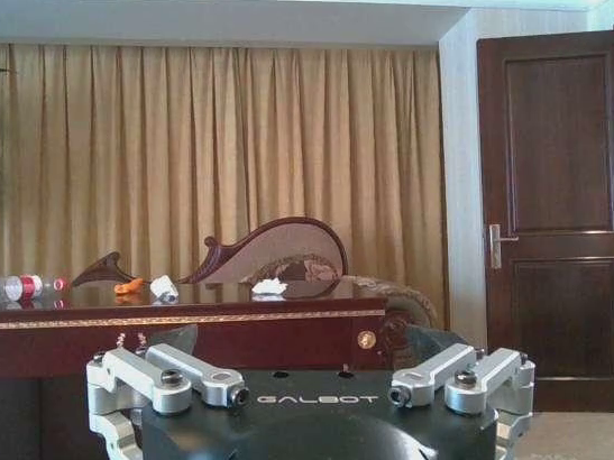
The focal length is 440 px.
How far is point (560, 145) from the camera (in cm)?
231.3
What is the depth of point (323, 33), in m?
2.854
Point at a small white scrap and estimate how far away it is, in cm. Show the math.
Position in the image: (280, 290)
Opposite edges: (254, 286), (286, 286)
Apparent span = 286 - 254 = 32 px
Real span ≈ 8.5 cm
Depth = focal length * real span / apparent span = 440 * 8.5 / 32 = 116.9 cm
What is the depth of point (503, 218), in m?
2.340
